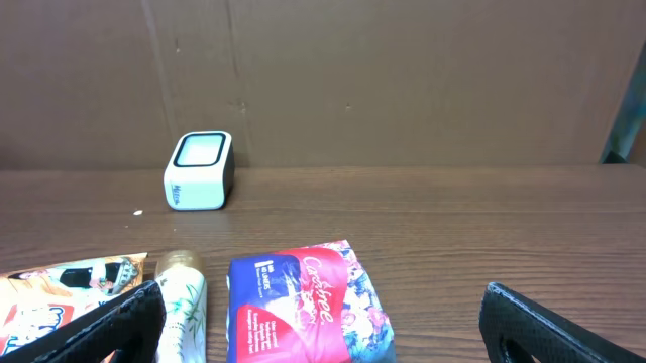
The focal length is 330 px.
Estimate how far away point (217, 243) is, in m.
0.42
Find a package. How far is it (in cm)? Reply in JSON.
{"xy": [308, 317], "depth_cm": 24.2}
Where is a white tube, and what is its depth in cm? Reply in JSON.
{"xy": [180, 280], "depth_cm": 29.0}
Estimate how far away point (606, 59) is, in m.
0.53
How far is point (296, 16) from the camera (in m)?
0.53
